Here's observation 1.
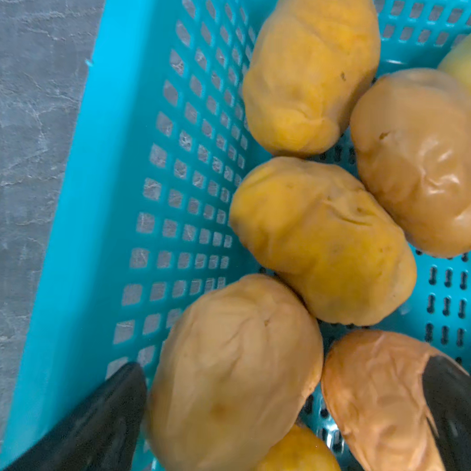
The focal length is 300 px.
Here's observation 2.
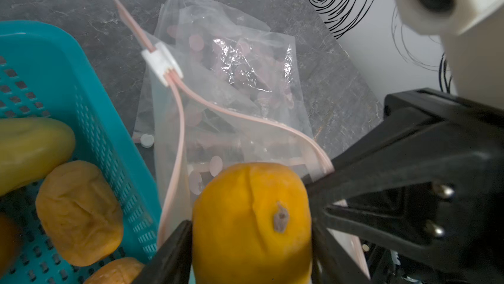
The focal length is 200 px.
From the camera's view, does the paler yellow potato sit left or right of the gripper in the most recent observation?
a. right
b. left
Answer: b
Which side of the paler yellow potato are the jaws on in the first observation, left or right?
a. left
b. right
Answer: a
